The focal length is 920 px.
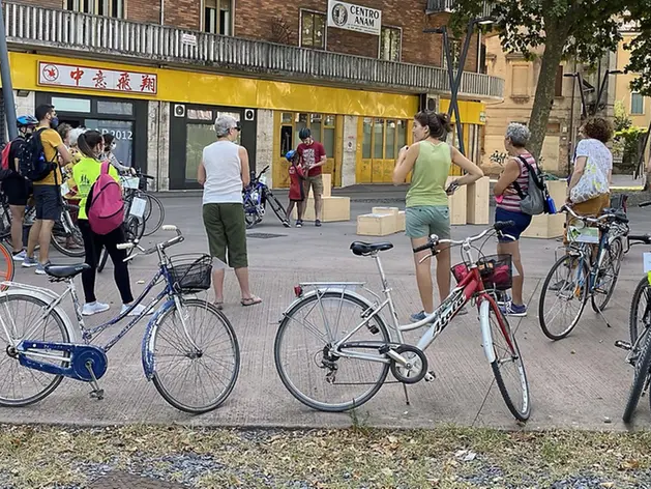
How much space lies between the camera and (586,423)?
17.6ft

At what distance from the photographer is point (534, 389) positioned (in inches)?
237

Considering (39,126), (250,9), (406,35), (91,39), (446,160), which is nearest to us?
(446,160)

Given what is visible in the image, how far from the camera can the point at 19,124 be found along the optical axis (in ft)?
34.0

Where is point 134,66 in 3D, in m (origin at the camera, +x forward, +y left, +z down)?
(25.85, 5.40, -5.01)

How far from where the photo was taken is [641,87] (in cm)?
2647

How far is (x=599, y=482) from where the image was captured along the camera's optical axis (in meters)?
4.53

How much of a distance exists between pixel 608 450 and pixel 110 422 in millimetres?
2703

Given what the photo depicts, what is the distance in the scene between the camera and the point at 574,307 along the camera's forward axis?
7.61 metres

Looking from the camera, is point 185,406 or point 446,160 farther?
point 446,160

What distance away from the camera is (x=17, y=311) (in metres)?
5.26

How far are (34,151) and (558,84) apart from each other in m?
42.5

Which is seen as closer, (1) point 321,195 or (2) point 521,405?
(2) point 521,405

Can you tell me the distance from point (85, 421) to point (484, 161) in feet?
142

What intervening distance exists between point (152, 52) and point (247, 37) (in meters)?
4.49

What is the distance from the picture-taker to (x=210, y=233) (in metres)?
8.14

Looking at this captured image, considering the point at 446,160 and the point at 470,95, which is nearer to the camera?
the point at 446,160

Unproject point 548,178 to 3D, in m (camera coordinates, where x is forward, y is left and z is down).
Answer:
(15.05, -3.58, -1.06)

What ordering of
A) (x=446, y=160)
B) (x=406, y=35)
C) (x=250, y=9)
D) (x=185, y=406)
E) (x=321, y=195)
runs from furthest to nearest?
(x=406, y=35) > (x=250, y=9) > (x=321, y=195) > (x=446, y=160) > (x=185, y=406)

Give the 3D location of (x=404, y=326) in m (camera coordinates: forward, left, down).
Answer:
(5.58, -0.47, 0.50)

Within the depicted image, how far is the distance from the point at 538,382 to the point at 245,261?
3.07 metres

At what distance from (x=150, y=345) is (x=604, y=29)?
23249 millimetres

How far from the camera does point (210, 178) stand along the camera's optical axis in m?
8.06
